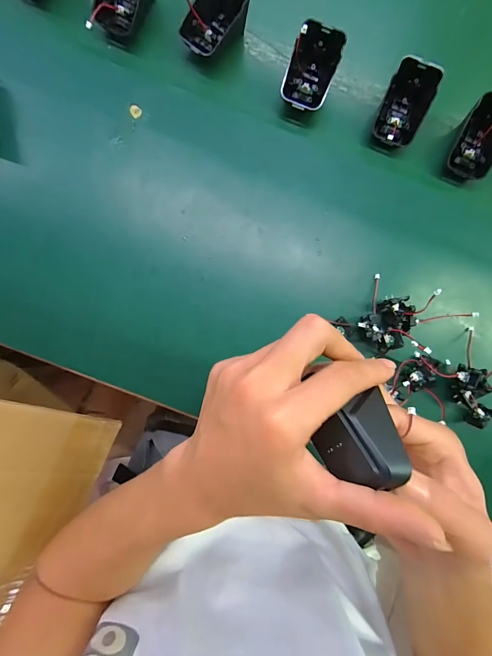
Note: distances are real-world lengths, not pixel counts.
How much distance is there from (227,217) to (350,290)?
142 millimetres

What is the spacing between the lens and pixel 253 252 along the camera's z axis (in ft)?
1.03

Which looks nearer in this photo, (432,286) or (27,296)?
(432,286)

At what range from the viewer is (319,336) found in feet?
0.53

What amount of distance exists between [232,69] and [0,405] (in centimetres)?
38.8

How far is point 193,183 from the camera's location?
308mm

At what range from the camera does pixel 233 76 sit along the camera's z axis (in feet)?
1.05

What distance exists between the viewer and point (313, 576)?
0.29 m

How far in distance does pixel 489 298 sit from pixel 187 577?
1.299ft

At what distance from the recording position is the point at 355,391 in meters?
0.16

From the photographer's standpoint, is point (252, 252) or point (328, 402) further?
point (252, 252)

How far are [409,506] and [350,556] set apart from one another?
23.6 cm

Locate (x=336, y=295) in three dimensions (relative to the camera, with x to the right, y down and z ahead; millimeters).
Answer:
(90, -32, 311)

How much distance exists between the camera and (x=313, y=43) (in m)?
0.30

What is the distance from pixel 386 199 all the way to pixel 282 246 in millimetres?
117

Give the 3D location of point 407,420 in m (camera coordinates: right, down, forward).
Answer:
(0.095, 0.055, 0.185)

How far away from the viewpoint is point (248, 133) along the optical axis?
0.32m

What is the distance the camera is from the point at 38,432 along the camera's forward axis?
0.959ft

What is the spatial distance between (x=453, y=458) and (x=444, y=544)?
69mm

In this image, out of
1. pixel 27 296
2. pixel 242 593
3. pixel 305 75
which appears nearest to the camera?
pixel 242 593

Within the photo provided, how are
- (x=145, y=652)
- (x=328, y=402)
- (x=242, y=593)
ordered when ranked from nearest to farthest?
(x=328, y=402) → (x=145, y=652) → (x=242, y=593)

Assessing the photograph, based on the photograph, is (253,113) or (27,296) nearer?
(253,113)

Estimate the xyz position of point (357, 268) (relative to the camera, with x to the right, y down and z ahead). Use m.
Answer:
(0.111, -0.059, 0.313)
